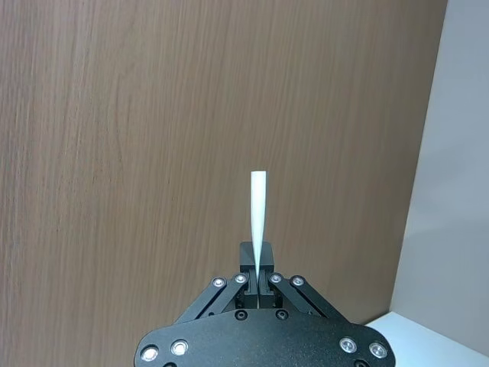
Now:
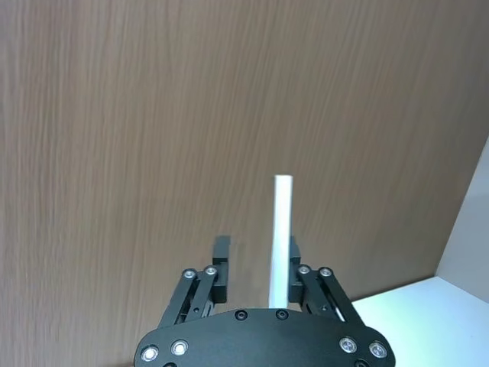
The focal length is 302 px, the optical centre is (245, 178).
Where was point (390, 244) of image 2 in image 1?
[344, 288]
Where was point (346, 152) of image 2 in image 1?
[294, 210]
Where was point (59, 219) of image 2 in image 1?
[18, 311]
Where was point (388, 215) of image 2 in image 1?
[339, 261]
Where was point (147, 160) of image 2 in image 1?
[107, 243]
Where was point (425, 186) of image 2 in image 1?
[368, 231]
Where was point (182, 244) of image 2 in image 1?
[144, 318]
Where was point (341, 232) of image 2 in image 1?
hidden
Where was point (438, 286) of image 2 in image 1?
[395, 320]
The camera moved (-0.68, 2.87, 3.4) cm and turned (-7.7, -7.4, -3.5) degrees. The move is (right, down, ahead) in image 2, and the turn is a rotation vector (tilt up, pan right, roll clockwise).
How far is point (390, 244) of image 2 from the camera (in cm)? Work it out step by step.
Match in image 1: (344, 288)
Lens distortion: small
Without the rotation = (344, 288) rotated by (7.7, 7.4, 3.5) degrees = (378, 255)
Parallax in x = 378 − 390 = -12 px
Pixels from centre = 378 − 245 = 133 px
Depth = (focal length × move right − pixels from centre × move ahead) / parallax = (302 × (-0.68) − 133 × 3.4) / (-12) = (-205.36 − 452.2) / (-12) = -657.56 / (-12) = 54.8 cm
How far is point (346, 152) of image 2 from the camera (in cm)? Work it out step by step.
Match in image 1: (294, 210)
Lens distortion: small
Without the rotation = (294, 210) rotated by (7.7, 7.4, 3.5) degrees = (334, 174)
Parallax in y = 174 − 152 = 22 px
Pixels from centre = 174 − 178 = -4 px
Depth = (focal length × move down − pixels from centre × move ahead) / parallax = (302 × 2.87 − (-4) × 3.4) / 22 = (866.74 − (-13.6)) / 22 = 880.34 / 22 = 40.0 cm
